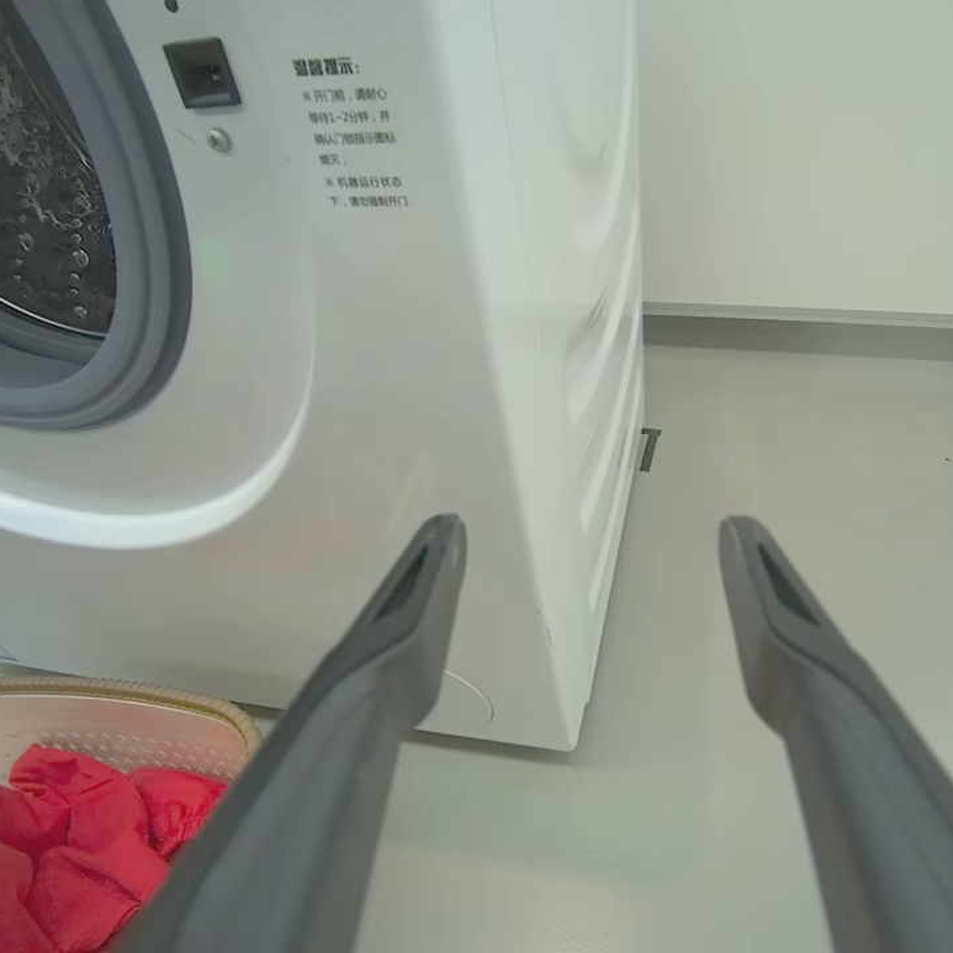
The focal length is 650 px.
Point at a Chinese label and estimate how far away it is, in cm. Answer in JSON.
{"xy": [351, 114], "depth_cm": 20.8}
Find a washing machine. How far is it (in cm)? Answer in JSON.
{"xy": [180, 289], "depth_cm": 28.9}
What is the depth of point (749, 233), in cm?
79.7
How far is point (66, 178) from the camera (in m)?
0.594
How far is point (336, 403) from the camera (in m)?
0.291
